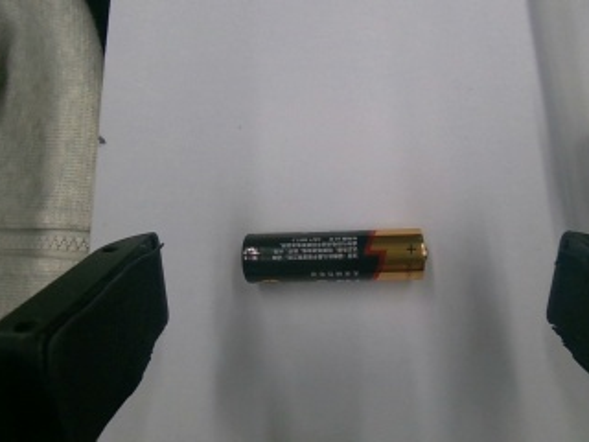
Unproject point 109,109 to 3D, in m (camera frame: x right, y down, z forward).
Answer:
(-0.063, -0.038, 0.141)

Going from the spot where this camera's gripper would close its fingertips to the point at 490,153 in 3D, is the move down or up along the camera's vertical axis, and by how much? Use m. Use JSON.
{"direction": "up", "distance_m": 0.027}

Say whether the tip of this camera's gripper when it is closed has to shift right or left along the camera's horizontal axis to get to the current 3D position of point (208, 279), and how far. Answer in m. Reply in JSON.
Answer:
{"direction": "left", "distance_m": 0.042}

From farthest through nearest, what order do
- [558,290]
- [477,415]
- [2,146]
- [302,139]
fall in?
[2,146] → [302,139] → [477,415] → [558,290]

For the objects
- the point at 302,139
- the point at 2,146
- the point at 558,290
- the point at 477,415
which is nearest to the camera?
the point at 558,290

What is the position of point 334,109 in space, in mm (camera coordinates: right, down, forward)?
(13, -36, 129)

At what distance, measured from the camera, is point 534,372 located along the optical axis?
10.5 centimetres

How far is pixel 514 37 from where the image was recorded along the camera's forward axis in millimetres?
125

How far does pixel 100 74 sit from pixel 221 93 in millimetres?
94

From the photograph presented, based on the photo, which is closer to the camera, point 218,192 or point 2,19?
point 218,192

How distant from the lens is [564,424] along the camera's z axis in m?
0.10

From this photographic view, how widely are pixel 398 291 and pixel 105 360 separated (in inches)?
3.03

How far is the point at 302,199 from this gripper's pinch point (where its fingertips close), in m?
0.02

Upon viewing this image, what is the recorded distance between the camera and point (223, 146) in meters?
0.13

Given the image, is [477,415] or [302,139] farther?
[302,139]

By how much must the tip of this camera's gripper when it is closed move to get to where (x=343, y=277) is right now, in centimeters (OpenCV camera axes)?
(-0.3, 0.9, -0.4)

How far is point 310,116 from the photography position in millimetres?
130

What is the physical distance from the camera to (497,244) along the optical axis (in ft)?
0.37

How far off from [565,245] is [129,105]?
135 mm

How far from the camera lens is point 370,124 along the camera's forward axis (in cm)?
12.6

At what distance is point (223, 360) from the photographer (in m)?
0.12

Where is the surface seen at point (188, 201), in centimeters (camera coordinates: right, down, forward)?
(-3.3, -0.6, 13.0)

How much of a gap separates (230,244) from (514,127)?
9.5 cm

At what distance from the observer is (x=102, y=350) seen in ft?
0.22

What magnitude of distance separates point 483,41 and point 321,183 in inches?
2.79

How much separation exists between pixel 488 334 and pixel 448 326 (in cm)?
1.1

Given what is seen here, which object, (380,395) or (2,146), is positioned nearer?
(380,395)
